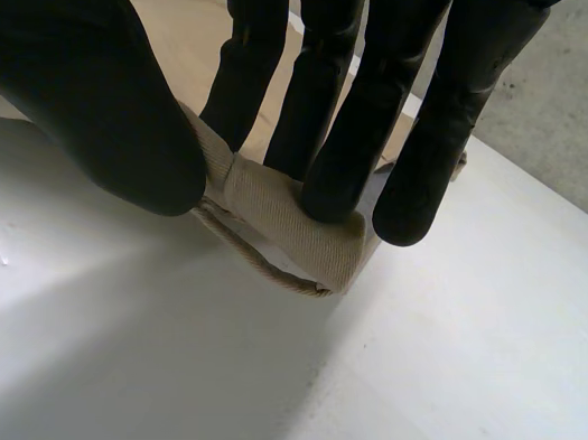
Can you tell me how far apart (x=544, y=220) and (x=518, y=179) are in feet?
0.226

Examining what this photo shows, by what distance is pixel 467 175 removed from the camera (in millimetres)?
539

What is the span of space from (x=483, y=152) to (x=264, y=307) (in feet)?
1.418

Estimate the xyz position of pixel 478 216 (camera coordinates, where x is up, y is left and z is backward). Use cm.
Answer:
(0.3, -19.8, -48.6)

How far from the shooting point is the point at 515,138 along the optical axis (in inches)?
24.29

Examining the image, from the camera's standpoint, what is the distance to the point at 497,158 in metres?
0.605

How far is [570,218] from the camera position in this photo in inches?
22.41

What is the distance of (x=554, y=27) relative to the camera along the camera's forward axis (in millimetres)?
563

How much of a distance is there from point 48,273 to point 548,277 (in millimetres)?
454

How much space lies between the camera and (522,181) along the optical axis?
0.586 metres

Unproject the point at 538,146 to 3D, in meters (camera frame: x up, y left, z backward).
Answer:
(0.098, -0.323, -0.607)

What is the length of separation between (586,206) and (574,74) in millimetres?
169

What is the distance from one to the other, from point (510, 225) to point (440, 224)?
0.349 ft

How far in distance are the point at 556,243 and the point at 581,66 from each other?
0.739 ft

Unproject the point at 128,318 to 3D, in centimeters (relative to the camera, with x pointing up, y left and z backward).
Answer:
(-5.9, 9.9, -25.6)

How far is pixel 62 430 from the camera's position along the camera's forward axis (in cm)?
19.9

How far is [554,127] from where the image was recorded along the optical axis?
1.941 feet

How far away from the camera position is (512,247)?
0.470 m
